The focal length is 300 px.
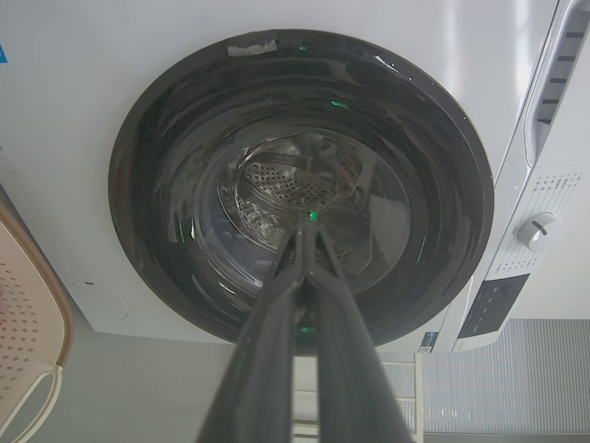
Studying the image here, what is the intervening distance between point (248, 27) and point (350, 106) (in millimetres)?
134

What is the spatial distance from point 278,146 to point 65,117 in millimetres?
282

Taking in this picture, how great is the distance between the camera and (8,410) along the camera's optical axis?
39.7 cm

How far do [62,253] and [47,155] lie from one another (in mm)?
195

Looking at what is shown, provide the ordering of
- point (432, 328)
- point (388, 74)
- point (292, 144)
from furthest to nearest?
point (432, 328) > point (292, 144) > point (388, 74)

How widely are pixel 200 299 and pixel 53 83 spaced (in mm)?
360

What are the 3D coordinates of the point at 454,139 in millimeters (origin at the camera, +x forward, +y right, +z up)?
(327, 180, 92)

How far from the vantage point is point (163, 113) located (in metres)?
0.341

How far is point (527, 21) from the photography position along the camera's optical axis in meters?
0.282

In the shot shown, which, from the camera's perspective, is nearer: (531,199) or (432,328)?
(531,199)

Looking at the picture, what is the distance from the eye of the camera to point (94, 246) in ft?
1.723

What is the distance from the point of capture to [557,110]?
0.333 meters

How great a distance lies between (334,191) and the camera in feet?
1.465

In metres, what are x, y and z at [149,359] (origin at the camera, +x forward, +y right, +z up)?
(0.923, -0.431, -0.409)

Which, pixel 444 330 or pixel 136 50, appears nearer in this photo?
pixel 136 50

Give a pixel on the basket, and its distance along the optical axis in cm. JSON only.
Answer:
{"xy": [12, 295], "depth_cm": 43.8}

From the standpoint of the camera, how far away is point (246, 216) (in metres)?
0.499

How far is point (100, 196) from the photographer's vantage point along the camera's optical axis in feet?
1.524
